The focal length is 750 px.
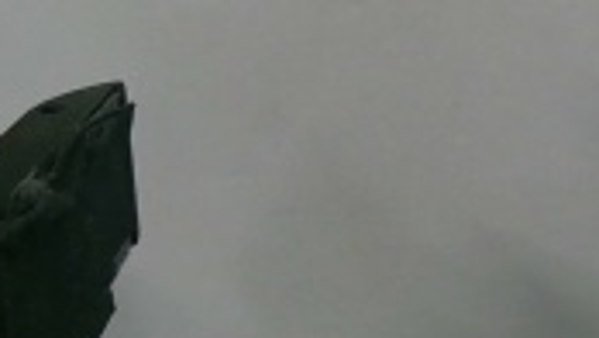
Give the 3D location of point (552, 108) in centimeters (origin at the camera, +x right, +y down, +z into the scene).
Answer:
(4.9, -1.2, 14.1)

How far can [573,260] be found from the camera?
0.129 m

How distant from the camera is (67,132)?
0.268 ft

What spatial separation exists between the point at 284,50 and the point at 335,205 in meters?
0.034

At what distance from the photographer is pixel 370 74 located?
0.477ft

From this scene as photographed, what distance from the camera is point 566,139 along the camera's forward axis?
139 millimetres

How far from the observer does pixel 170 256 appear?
132 millimetres

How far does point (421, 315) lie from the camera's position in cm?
12.6

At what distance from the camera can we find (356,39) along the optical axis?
14.9 cm

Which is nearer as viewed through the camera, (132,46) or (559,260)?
(559,260)

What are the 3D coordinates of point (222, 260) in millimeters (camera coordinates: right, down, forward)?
(-13, 15, 131)

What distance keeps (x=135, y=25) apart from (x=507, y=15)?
0.076 metres

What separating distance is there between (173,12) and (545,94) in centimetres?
7.7

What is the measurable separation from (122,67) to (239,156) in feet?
0.101

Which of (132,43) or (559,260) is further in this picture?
(132,43)

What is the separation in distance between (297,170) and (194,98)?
25mm

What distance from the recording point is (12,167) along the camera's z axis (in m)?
0.075

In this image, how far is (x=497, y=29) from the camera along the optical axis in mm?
149

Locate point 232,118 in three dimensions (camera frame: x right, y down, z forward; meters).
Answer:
(-0.012, -0.010, 0.142)

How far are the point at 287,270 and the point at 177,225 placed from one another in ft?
0.069

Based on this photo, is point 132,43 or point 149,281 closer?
point 149,281
